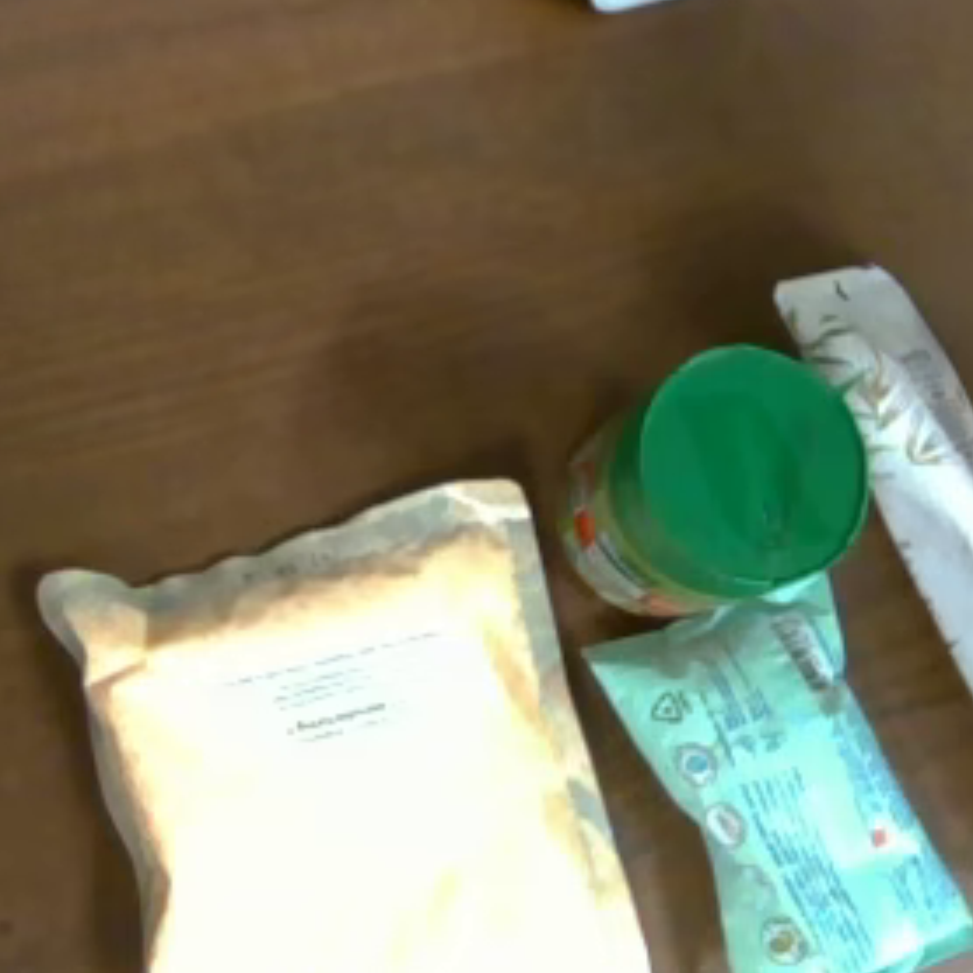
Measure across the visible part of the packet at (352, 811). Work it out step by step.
Actual size ~ 13.3 cm
Edge pixels: (135, 862), (585, 758)
Apparent size = sqrt((585 - 135)**2 + (862 - 758)**2) = 462 px
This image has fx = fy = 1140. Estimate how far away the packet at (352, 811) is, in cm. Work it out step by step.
Depth = focal length * actual size / apparent size = 1140 * 13.3 / 462 = 32.8 cm
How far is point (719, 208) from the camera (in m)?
0.417
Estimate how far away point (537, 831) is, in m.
0.333
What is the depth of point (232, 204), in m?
0.388
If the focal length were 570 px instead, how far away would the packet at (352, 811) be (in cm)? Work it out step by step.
Depth = focal length * actual size / apparent size = 570 * 13.3 / 462 = 16.4 cm
